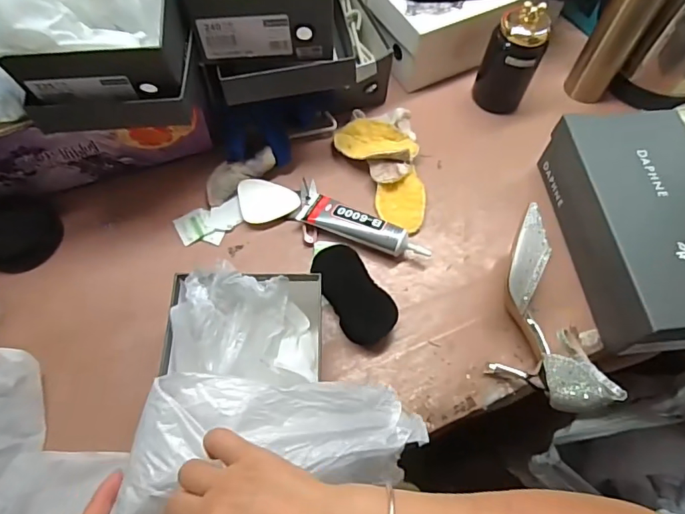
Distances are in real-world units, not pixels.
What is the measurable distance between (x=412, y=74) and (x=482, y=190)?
0.22 metres

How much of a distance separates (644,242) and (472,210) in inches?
8.25

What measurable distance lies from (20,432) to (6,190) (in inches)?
11.84

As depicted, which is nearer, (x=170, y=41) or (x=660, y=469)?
(x=170, y=41)

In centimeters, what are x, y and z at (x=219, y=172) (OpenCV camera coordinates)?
(-16.7, -11.6, 66.9)

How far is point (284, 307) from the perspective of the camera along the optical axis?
532 millimetres

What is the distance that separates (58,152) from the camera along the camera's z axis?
0.60 metres

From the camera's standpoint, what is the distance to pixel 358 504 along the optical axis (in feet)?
0.92

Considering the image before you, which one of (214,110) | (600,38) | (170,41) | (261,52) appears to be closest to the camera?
(170,41)

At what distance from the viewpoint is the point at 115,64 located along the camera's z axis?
48.2cm

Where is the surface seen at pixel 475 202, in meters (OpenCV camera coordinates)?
(0.186, -0.076, 0.687)

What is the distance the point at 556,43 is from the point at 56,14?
78.3 centimetres

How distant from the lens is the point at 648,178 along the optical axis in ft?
1.95

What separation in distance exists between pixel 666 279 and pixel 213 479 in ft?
1.66

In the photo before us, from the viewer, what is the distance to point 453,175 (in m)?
0.71

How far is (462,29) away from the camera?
740 mm

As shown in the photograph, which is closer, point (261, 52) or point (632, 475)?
point (261, 52)

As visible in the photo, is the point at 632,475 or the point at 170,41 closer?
the point at 170,41

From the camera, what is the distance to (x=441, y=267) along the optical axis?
639mm

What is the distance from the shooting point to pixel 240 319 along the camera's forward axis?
0.52m

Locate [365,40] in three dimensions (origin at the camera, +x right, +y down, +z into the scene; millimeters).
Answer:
(36, -336, 762)

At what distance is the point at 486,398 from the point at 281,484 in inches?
13.37

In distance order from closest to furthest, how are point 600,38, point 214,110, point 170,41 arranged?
point 170,41 → point 214,110 → point 600,38
